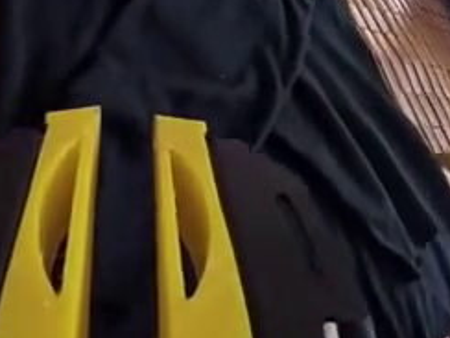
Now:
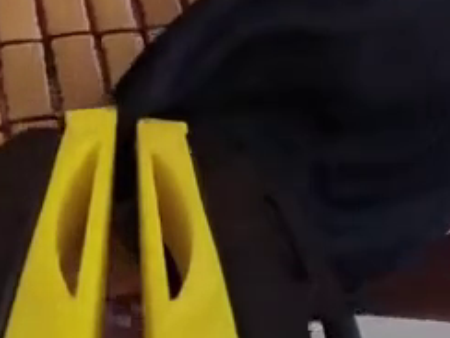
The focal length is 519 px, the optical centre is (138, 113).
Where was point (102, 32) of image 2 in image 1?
hidden
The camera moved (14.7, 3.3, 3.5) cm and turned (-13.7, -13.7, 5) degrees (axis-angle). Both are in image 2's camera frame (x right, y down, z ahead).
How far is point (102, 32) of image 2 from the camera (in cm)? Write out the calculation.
Match in image 1: hidden, so can't triangulate
Depth by eye ≈ 23.9 cm
